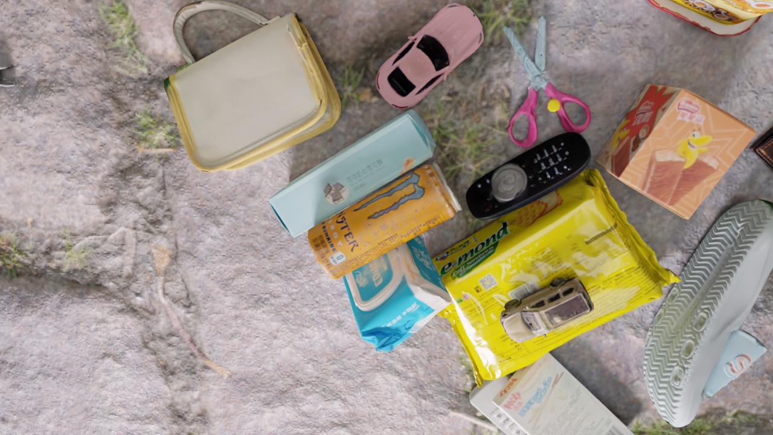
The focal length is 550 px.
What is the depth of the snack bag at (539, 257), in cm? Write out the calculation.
Edge pixels: (452, 329), (635, 229)
Physical size ~ 22.4 cm
Size in the image = sqrt((635 - 452)**2 + (329 - 229)**2) = 209 px
Depth = focal length * physical size / size in the image = 550 * 22.4 / 209 = 58.9 cm
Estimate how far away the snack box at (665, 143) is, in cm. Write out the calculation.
Edge pixels: (626, 113), (721, 178)
Physical size ~ 11.0 cm
Size in the image = sqrt((721 - 626)**2 + (178 - 113)**2) = 115 px
Depth = focal length * physical size / size in the image = 550 * 11.0 / 115 = 52.6 cm
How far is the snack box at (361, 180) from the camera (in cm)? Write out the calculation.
Edge pixels: (279, 218), (428, 129)
Physical size ~ 18.2 cm
Size in the image = sqrt((428 - 279)**2 + (218 - 129)**2) = 174 px
Depth = focal length * physical size / size in the image = 550 * 18.2 / 174 = 57.5 cm
